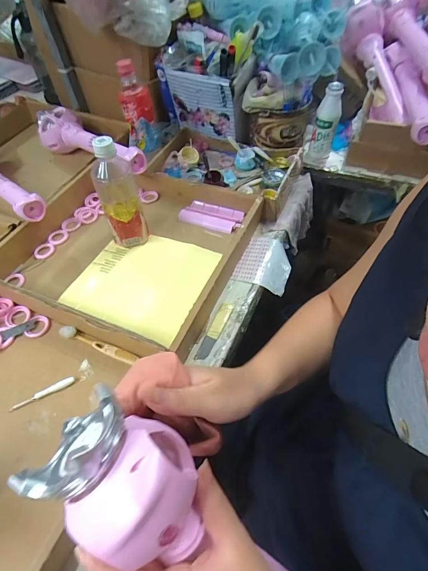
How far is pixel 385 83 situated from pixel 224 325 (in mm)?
675

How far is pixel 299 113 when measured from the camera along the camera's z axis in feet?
2.224

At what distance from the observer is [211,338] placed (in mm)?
479

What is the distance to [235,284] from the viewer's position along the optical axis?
1.771 ft

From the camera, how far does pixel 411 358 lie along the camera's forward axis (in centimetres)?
23.7

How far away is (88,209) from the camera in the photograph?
0.661m

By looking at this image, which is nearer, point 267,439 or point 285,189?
point 267,439

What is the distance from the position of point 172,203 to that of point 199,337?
1.081 ft

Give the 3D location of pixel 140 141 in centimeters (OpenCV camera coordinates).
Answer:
(-15.7, -30.8, 69.8)

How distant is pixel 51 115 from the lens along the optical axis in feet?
2.425

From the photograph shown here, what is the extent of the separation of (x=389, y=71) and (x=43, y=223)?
0.813m

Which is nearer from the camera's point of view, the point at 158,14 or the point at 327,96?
the point at 158,14

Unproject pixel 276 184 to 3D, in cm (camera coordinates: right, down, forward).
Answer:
(13.2, -21.2, 67.6)

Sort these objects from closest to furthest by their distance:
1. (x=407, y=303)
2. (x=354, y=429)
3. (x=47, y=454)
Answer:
1. (x=407, y=303)
2. (x=354, y=429)
3. (x=47, y=454)

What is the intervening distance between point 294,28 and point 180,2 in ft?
0.790

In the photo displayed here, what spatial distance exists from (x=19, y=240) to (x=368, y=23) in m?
0.870

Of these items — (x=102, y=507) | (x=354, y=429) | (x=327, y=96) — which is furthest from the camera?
(x=327, y=96)

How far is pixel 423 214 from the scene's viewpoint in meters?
0.237

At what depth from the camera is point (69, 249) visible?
0.609 m

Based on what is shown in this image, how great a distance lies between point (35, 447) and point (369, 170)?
0.782 m

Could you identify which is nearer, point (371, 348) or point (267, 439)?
point (371, 348)

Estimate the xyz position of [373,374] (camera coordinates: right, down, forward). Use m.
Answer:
(0.133, 0.075, 0.264)

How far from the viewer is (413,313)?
0.784 ft
